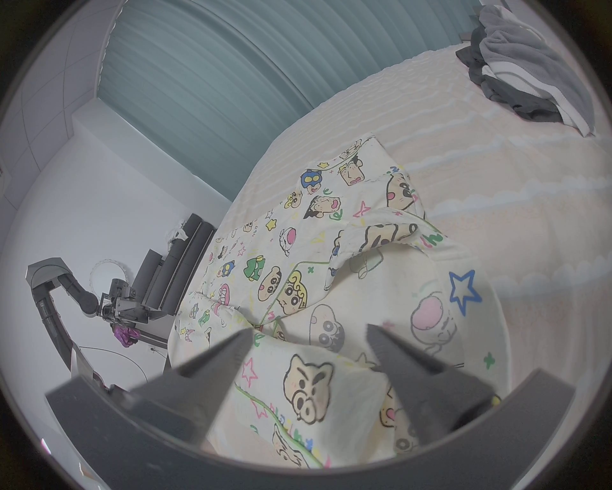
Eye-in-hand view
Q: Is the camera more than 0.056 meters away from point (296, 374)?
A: yep
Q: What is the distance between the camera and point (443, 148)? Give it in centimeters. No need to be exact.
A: Point (443, 148) sits about 15 centimeters away.
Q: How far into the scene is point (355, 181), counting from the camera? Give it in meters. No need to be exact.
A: 0.20 meters from the camera.
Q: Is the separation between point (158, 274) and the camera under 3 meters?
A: yep
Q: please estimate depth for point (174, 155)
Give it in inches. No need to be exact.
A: It's 60 inches away.
